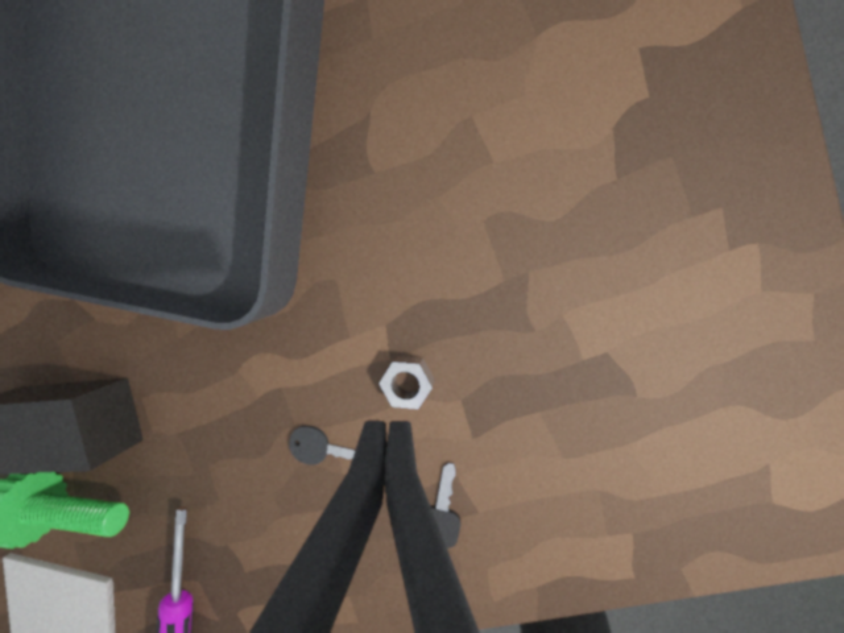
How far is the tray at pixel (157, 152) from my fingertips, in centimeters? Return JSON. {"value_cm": 23.3}
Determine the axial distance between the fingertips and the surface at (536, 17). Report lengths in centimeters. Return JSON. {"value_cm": 16.5}
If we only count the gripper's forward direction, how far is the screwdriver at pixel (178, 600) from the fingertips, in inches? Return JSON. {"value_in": 2.8}
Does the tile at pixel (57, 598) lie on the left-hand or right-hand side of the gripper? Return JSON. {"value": "left"}
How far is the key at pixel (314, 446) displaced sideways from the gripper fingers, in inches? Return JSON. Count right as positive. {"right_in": -2.3}
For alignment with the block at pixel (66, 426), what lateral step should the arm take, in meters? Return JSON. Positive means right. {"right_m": -0.199}
